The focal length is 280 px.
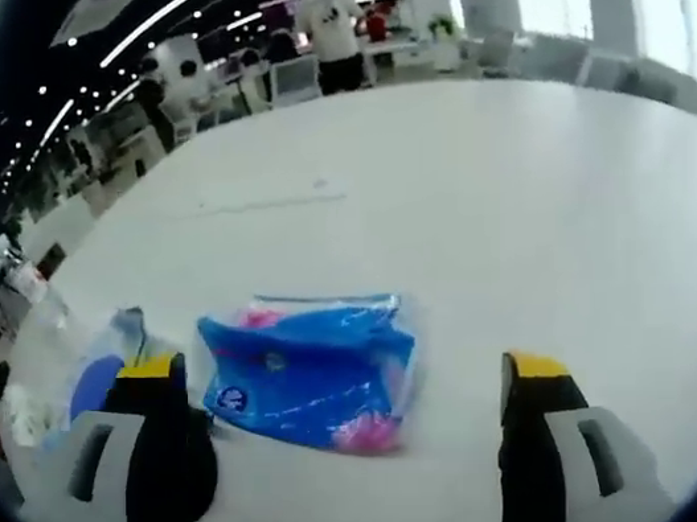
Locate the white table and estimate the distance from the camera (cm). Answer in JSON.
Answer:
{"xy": [548, 214], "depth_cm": 21.4}

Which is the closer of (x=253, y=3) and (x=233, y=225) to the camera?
(x=233, y=225)

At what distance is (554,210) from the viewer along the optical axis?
8.44 inches

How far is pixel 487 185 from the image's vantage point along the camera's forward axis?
26.6 cm

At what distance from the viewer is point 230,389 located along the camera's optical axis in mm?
158

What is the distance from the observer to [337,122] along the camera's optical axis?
52.8 cm

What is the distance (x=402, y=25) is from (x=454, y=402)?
19.923 feet

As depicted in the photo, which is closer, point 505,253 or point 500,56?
point 505,253

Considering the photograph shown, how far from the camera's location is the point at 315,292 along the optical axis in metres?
0.219

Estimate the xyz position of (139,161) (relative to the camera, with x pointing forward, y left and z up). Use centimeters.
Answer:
(375.3, 372.6, 167.4)

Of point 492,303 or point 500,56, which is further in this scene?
point 500,56

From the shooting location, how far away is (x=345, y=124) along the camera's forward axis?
506 millimetres

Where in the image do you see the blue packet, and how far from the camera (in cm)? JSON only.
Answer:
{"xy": [310, 370], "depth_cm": 15.4}

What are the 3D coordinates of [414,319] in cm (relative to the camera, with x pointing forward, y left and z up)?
(18.1, -4.4, -3.9)

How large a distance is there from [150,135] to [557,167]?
5.006m

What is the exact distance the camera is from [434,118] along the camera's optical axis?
1.447 ft

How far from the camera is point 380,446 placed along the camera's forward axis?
0.391ft

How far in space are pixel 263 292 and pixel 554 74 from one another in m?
2.182

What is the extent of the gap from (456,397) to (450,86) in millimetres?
752
